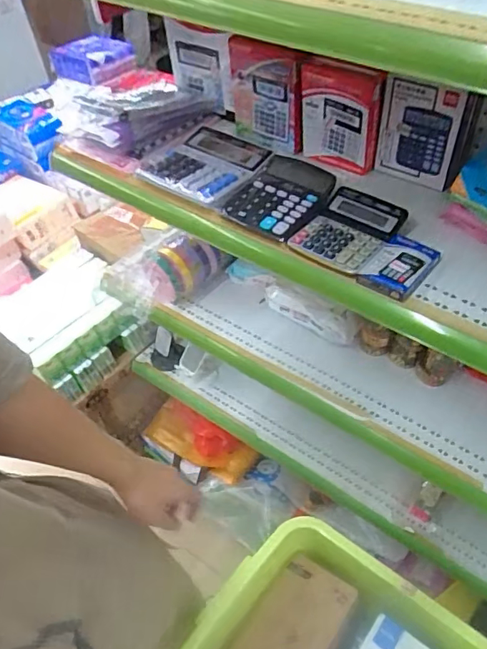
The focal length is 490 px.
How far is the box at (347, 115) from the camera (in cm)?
75.3
